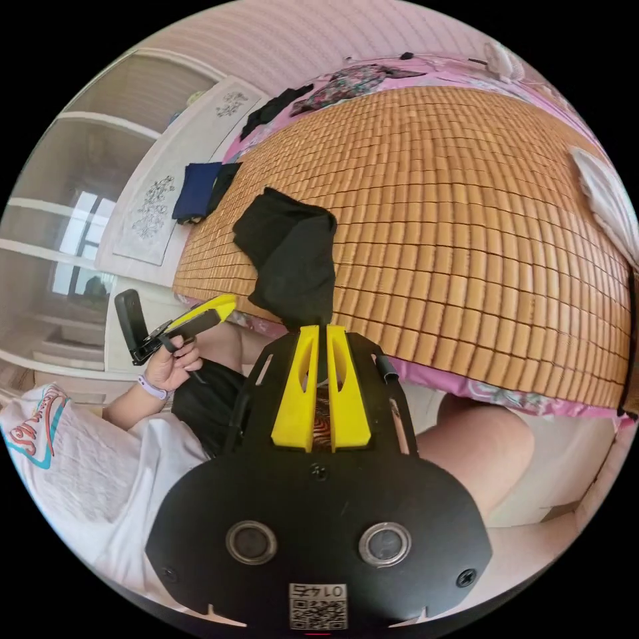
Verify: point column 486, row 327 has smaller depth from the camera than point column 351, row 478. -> No.
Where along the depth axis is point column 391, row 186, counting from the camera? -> 257 mm.
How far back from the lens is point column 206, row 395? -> 334 mm.
